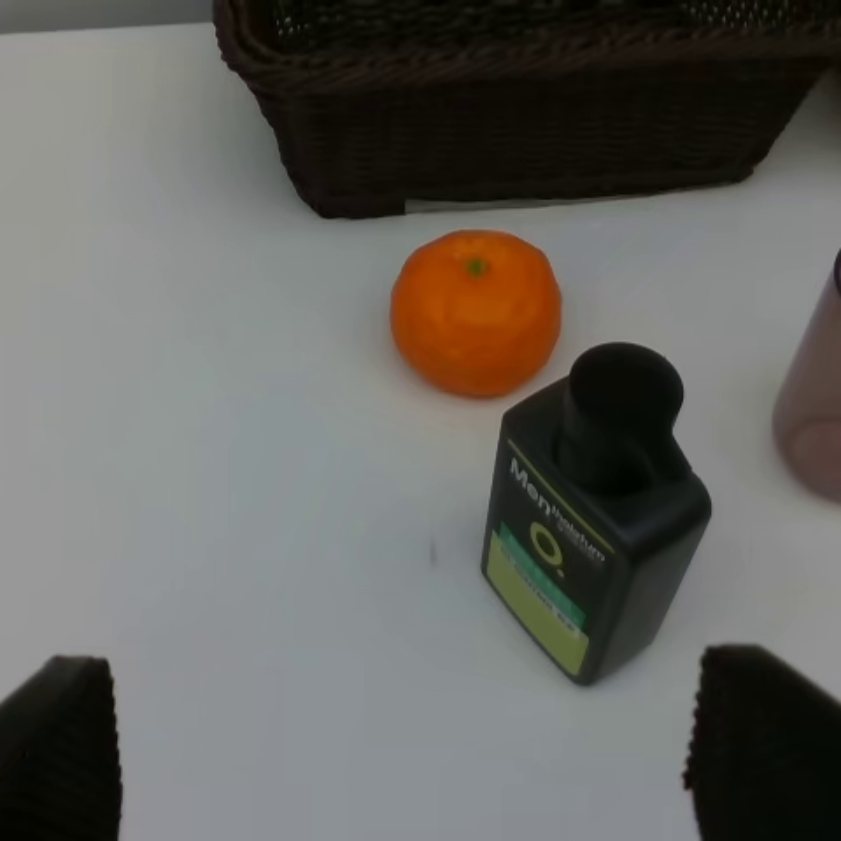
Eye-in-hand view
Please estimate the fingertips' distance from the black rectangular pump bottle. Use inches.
about 8.1 inches
